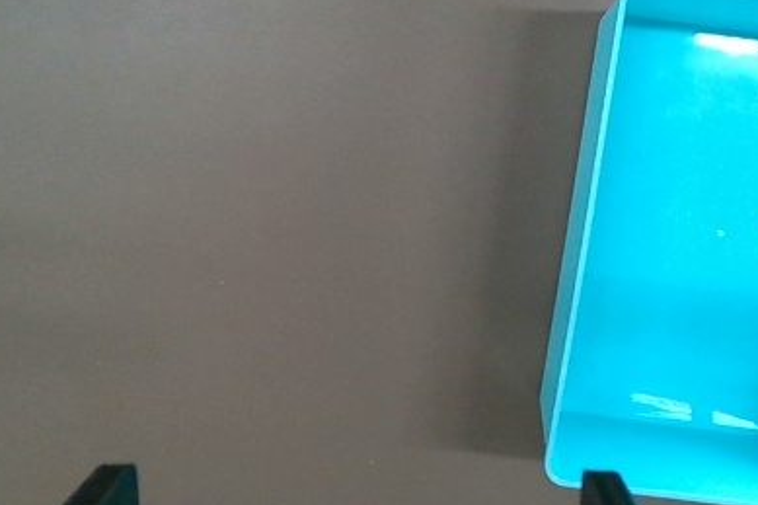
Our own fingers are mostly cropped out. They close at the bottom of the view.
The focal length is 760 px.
Question: With 60 cm more along my pointing direction, would I still be short of the bin at pixel (571, 268)?
[A] No [B] Yes
Answer: A

Question: Left or right: which way must the jaws travel to line up with the bin at pixel (571, 268)?
[A] right [B] left
Answer: A

